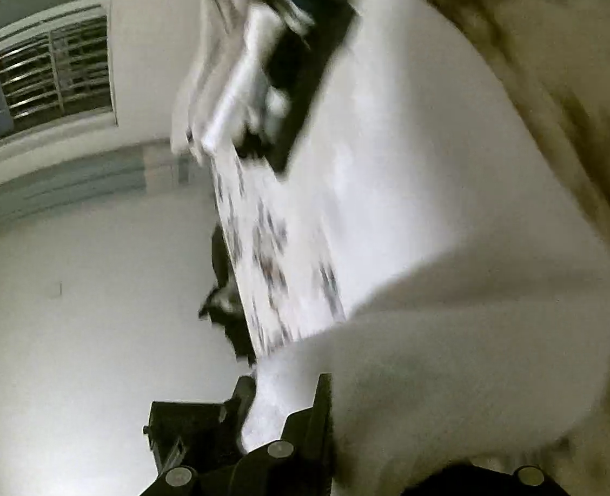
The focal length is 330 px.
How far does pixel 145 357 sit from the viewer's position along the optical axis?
6.440 feet

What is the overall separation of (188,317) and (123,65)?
1642 millimetres

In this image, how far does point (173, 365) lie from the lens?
2004 millimetres

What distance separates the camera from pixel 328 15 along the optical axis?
0.34m

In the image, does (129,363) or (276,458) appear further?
(129,363)

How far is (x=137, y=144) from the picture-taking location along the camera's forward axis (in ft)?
6.73

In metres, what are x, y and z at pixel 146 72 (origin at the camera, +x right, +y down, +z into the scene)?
(-0.830, -0.924, 1.429)

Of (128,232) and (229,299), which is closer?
(229,299)

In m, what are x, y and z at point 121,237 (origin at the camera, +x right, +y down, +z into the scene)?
(-1.379, -0.130, 2.277)

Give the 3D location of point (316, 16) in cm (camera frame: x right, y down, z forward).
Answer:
(0.3, -29.1, 34.9)

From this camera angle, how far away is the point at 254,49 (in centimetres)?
38.9

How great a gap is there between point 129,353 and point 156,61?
1.73m

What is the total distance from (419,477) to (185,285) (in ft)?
7.86

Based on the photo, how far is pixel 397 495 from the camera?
64 millimetres

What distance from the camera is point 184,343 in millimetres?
2104

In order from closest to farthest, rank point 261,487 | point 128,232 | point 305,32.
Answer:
point 261,487 < point 305,32 < point 128,232

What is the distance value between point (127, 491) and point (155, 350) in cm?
96.0

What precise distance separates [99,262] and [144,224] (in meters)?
0.46

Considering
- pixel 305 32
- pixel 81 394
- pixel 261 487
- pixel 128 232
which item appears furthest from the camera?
pixel 128 232

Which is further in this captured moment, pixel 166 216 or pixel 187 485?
pixel 166 216

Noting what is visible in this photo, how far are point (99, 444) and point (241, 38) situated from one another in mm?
2215

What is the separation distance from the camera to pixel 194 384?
6.530 ft

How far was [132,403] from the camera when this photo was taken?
5.827 feet
